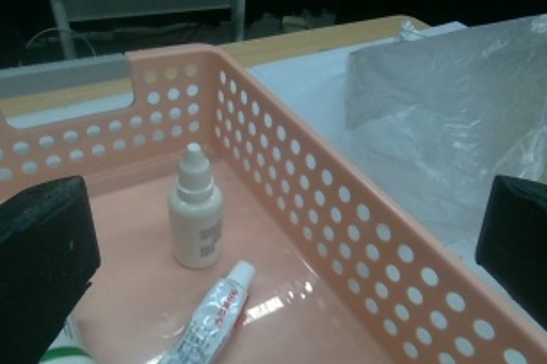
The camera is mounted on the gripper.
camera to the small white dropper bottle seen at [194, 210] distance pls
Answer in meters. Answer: The depth is 0.208m.
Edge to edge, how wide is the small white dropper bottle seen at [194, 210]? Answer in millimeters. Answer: Just about 29mm.
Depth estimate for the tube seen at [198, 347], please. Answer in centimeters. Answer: Looks like 19.4cm.
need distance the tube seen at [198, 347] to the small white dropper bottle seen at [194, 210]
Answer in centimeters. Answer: Around 7.1cm, point to point.
